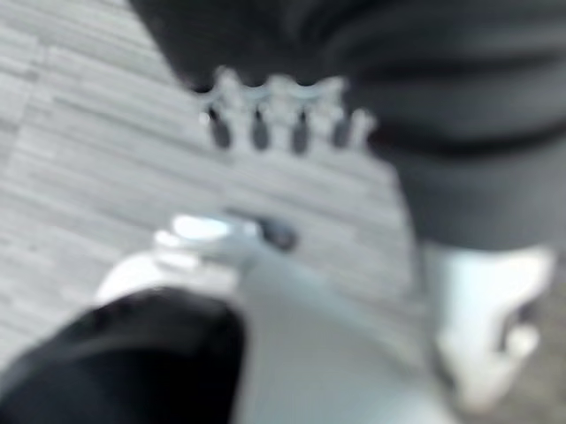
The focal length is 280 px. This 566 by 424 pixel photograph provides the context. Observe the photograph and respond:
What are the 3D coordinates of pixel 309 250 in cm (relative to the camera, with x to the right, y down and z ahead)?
(4.2, 4.4, 54.6)

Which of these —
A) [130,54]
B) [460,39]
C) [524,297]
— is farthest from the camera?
[130,54]

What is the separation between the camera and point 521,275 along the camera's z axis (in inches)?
6.47

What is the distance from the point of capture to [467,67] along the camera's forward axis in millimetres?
85

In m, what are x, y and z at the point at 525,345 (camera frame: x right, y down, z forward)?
(0.195, 0.097, 0.226)

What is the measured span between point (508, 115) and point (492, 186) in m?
0.031

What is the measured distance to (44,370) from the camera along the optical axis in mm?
136

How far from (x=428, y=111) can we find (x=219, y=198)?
454 millimetres

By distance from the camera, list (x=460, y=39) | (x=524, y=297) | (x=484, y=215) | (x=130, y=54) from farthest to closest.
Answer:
(x=130, y=54), (x=524, y=297), (x=484, y=215), (x=460, y=39)

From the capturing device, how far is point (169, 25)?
0.081 metres

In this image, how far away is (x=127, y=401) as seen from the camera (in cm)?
13.8

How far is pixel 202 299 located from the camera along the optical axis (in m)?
0.205

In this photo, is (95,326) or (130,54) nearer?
(95,326)

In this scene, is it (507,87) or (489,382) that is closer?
(507,87)

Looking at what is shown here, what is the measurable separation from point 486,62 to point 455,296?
0.140m

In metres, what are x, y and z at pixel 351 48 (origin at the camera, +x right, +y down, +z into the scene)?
(0.022, -0.064, 0.098)

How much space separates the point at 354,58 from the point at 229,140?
0.075 meters

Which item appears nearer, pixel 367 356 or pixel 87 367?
pixel 87 367

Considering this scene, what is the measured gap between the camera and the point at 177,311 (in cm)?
18.8

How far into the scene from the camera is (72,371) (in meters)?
0.140

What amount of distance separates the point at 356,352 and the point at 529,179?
0.151 meters

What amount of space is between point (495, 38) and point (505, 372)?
0.268 metres

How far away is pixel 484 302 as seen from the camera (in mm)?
175
